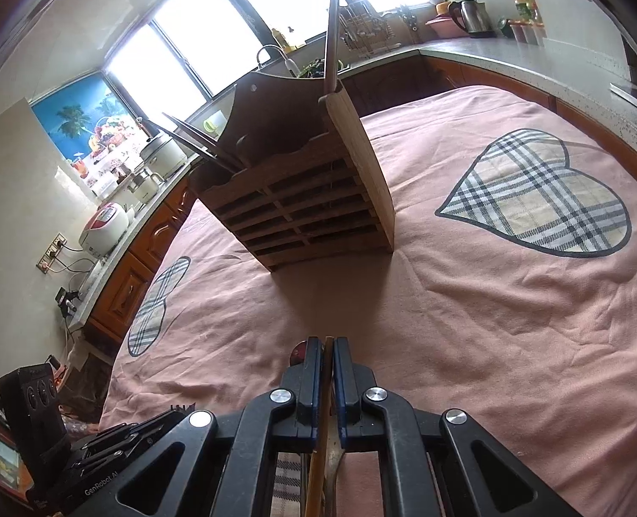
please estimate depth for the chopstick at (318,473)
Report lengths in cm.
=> 8.9cm, roughly.
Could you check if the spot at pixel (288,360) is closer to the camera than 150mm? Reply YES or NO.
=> NO
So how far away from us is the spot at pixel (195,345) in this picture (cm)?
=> About 26.7cm from the camera.
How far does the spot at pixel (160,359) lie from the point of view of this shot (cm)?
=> Its depth is about 28.1cm.
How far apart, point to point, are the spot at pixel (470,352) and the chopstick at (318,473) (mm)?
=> Around 110mm, point to point.
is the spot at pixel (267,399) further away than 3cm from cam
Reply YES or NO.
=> YES
